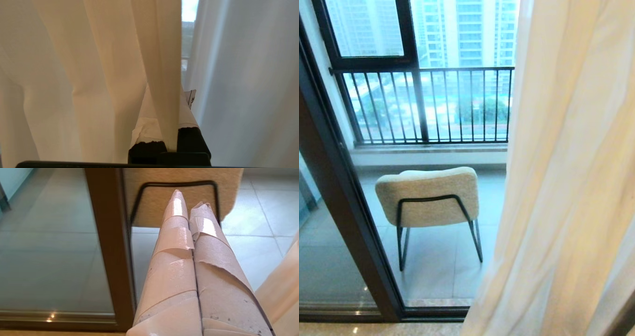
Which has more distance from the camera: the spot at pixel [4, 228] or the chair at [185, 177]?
The chair at [185, 177].
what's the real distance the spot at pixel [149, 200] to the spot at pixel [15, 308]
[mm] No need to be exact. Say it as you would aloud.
Seven hundred forty-two millimetres.
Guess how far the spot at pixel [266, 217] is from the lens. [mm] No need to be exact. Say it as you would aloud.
One thousand eight hundred seventy-five millimetres.
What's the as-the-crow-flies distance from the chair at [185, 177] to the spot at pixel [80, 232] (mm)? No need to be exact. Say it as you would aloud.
Four hundred sixty-nine millimetres.
